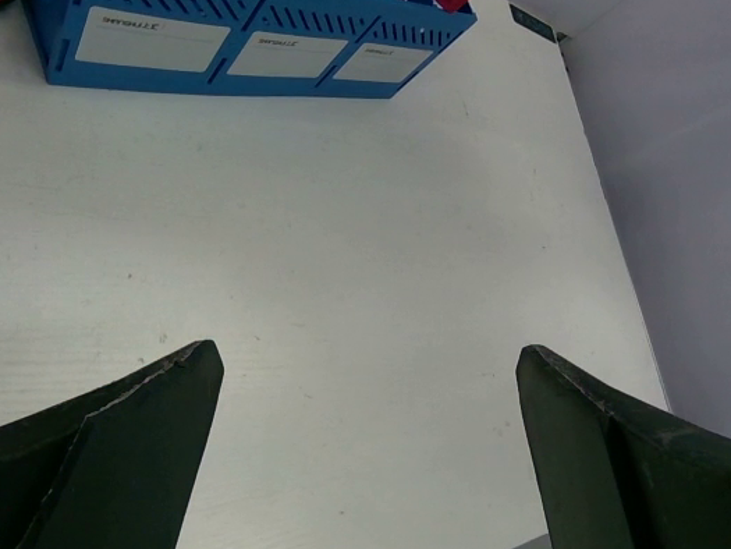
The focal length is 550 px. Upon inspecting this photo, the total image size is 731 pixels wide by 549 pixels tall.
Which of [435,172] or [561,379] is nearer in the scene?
[561,379]

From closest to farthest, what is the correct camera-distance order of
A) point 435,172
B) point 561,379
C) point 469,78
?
point 561,379, point 435,172, point 469,78

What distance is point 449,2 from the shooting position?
17.58 inches

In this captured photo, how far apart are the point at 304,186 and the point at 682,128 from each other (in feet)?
2.01

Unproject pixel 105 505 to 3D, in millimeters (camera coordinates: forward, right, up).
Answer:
(92, -44, -39)

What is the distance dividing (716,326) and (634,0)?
51.6 centimetres

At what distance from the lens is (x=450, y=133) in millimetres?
616

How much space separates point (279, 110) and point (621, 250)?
539mm

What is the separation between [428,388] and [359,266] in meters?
0.12

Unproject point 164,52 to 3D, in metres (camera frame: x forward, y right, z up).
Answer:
(0.373, -0.134, 0.148)

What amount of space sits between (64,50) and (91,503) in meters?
0.34

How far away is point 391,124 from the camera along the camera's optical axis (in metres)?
0.56

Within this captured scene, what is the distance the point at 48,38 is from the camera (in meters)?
0.36

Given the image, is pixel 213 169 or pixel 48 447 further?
pixel 213 169

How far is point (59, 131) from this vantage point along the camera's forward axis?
363 millimetres

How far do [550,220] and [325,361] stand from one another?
39.5 centimetres

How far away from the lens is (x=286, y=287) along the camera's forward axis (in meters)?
0.42

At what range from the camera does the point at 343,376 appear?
16.87 inches

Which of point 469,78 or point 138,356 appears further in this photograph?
point 469,78

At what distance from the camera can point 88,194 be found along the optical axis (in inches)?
14.20

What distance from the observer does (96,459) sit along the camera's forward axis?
0.09 metres

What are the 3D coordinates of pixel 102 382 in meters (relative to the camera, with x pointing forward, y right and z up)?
(0.329, -0.157, -0.065)

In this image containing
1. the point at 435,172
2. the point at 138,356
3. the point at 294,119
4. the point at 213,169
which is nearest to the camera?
the point at 138,356
